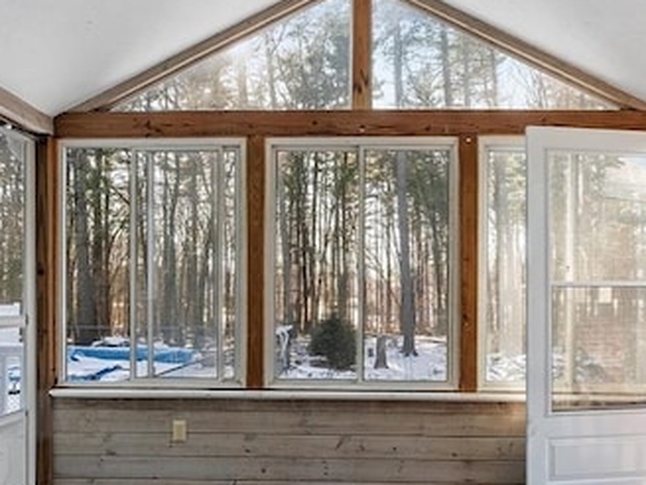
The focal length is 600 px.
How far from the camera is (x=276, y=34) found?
11.7 feet

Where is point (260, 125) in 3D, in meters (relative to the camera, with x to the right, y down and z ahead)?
(-0.34, -0.65, 3.48)

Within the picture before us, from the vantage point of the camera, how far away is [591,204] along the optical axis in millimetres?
3165

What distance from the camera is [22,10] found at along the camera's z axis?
8.59 feet

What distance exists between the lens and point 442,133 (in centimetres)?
341

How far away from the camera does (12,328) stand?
10.7ft

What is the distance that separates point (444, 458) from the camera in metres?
3.19

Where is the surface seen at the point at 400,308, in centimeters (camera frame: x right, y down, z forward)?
(45, 38, 337)

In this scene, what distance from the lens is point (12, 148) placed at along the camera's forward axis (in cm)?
336

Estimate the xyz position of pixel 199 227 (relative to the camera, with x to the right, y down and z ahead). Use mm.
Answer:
(-699, -71, 3499)

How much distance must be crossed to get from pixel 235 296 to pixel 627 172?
7.44 ft

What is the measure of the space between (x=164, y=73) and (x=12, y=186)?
1.03 m

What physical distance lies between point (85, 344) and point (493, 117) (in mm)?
2659

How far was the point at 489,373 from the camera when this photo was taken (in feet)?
10.7

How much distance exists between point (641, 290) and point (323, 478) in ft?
6.60

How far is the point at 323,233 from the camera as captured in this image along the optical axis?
136 inches

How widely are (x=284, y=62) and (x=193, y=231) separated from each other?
43.2 inches

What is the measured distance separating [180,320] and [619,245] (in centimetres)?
247
